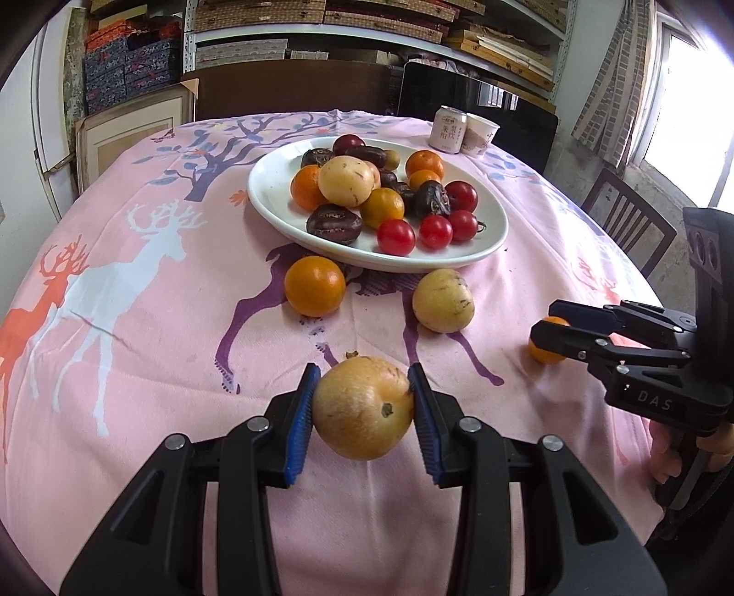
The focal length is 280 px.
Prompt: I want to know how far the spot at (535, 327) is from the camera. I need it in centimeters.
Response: 15.2

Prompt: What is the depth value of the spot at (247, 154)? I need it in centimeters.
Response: 33.6

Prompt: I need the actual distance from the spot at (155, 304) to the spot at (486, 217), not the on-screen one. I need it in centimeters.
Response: 30.5

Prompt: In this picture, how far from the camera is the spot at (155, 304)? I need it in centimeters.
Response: 15.8

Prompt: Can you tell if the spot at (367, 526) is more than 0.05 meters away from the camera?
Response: yes

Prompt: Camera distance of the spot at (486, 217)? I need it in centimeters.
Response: 26.4

